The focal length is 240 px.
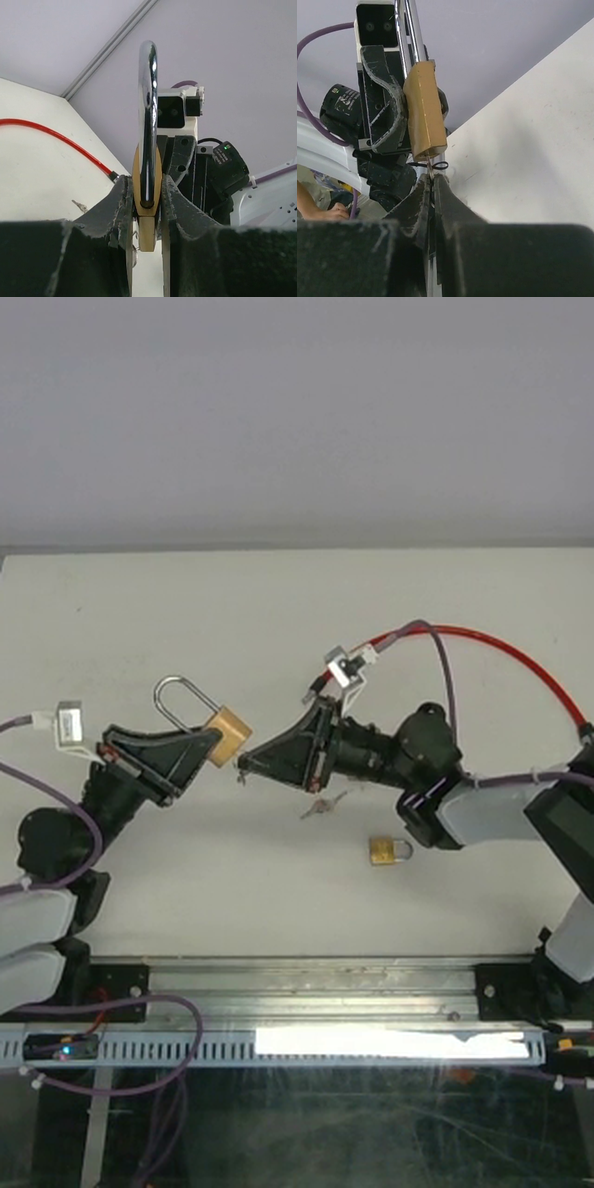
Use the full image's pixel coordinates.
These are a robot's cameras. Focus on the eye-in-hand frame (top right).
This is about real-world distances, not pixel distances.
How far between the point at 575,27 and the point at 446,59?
31.3cm

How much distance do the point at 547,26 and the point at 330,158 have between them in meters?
0.564

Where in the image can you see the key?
[430,167]

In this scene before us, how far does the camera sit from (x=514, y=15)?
1.854ft

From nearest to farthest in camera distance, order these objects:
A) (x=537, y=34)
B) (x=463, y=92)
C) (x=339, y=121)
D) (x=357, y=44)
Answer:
(x=357, y=44), (x=339, y=121), (x=537, y=34), (x=463, y=92)

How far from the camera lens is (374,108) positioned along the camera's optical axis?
21.2 centimetres

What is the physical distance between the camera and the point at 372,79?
21.5 cm

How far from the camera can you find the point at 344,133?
0.308m

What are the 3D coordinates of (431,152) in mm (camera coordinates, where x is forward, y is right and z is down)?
(126, -8, 2)

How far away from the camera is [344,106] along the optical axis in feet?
0.947

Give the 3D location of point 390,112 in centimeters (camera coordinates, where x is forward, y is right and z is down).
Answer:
(17.8, -4.1, -2.6)

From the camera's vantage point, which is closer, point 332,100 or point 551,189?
point 332,100

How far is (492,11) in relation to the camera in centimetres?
55.8

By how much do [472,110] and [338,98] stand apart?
465 millimetres

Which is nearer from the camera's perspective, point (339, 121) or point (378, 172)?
point (339, 121)

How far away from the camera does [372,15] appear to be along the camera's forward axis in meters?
0.235

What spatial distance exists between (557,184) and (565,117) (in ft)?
0.411

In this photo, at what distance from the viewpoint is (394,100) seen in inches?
5.76
